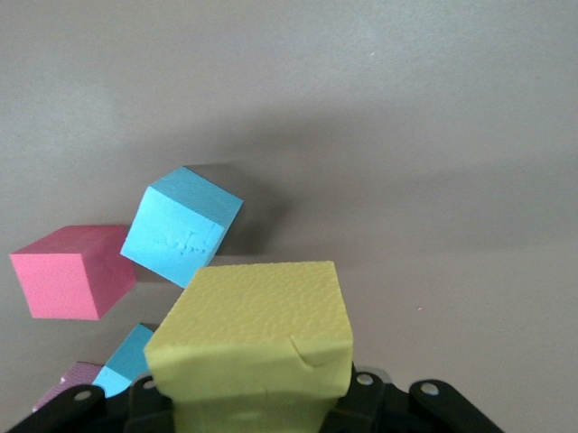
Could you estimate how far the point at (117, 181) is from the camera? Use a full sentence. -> The photo places the point at (117, 181) at a depth of 0.297 metres.
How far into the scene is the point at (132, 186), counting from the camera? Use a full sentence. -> Along the camera's viewing axis, the point at (132, 186) is 0.297 metres out.
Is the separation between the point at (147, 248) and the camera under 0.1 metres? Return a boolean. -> False
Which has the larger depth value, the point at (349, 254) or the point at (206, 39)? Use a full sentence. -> In this photo, of the point at (349, 254) and the point at (206, 39), the more distant one is the point at (349, 254).
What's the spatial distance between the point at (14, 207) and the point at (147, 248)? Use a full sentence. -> The actual distance between the point at (14, 207) and the point at (147, 248) is close to 0.166 metres.
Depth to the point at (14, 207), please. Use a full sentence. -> The z-distance from the camera to the point at (14, 207) is 0.317 metres.
